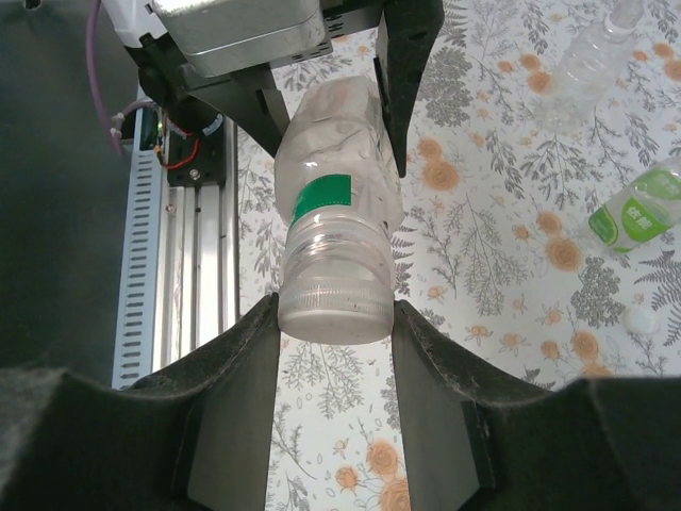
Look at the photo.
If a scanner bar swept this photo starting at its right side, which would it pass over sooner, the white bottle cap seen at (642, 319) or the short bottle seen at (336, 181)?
The white bottle cap.
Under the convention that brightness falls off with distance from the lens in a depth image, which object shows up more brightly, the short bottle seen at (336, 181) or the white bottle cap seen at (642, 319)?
The short bottle.
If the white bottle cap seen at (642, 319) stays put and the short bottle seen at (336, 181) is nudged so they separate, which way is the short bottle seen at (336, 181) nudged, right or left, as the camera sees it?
Left.
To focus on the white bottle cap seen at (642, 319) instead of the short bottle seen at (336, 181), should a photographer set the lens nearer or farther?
Farther.
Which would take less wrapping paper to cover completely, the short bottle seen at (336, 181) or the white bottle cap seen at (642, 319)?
The white bottle cap.
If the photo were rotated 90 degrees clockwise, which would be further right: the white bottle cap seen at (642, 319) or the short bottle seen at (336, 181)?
The short bottle.
